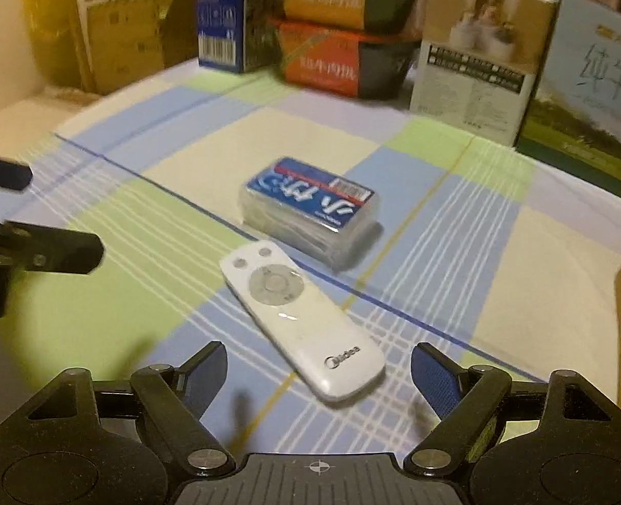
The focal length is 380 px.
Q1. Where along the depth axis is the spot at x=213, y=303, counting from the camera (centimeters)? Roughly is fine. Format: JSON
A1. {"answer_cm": 22}

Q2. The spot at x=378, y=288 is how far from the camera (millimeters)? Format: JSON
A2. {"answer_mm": 229}

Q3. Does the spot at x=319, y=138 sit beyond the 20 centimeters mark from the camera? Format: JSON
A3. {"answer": true}

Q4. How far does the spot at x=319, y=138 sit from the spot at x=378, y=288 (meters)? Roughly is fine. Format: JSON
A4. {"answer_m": 0.19}

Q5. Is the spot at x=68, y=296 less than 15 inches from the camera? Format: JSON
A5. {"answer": true}

